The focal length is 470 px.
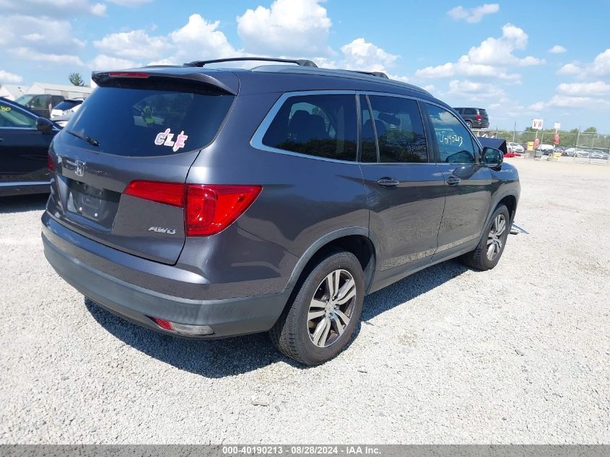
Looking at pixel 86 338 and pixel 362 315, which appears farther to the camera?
pixel 362 315

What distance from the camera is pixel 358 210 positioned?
308cm

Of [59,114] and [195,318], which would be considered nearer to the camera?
[195,318]

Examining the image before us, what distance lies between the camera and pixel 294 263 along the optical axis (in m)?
2.69

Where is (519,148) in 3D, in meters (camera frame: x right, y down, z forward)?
(17.54, -6.55, 38.47)

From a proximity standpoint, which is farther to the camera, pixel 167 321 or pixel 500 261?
pixel 500 261

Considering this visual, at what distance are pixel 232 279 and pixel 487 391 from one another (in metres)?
1.84

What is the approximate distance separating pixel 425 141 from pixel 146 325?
2661mm

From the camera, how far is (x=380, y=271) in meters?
3.54

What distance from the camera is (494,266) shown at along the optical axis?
5.56m

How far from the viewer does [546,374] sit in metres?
3.28

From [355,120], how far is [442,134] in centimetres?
136

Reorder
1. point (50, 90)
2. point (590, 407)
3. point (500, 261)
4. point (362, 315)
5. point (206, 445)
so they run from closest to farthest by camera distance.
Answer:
point (206, 445) → point (590, 407) → point (362, 315) → point (500, 261) → point (50, 90)

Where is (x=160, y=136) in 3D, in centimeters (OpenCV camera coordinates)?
(-77, -49, 251)

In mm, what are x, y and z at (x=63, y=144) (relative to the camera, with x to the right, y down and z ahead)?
(-1572, -549, 3057)

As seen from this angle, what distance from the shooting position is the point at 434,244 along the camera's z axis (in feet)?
13.5

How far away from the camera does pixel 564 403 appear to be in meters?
2.96

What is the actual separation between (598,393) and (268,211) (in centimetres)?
249

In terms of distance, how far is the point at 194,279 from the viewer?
2.35 metres

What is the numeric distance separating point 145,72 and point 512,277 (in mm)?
4391

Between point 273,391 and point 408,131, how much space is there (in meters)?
2.24

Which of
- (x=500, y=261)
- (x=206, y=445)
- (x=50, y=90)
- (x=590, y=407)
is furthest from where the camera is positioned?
(x=50, y=90)

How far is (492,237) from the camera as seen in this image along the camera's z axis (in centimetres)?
539
